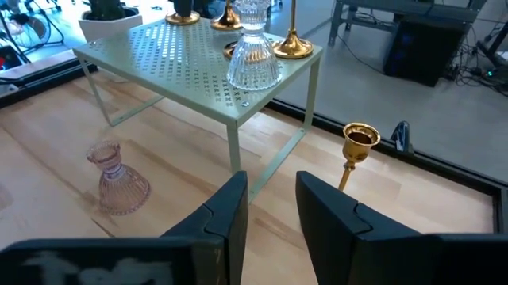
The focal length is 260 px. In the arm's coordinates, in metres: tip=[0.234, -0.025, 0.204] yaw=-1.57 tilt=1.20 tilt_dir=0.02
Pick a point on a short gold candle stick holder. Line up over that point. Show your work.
Short gold candle stick holder: pixel (226, 22)
Going straight down, the gripper lands: below the image
Offset right in the image ≈ -0.056 m
Offset up in the image ≈ 0.378 m
Image right, in the arm's axes = (cos(yaw), sin(yaw)) = (cos(-1.57), sin(-1.57)) = (0.001, -1.000)
Image up, in the arm's axes = (-sin(yaw), cos(yaw)) = (1.000, 0.001)
Move = offset right × image right + offset up × image up = -0.056 × (0.001, -1.000) + 0.378 × (1.000, 0.001) = (0.378, 0.056) m
Target = tip + move = (0.234, -0.025) + (0.378, 0.056) = (0.612, 0.031) m
Distance to move = √(0.378² + 0.056²) = 0.382 m
Lined up before moving (within 0.02 m)? 0.382 ≥ 0.02, so no
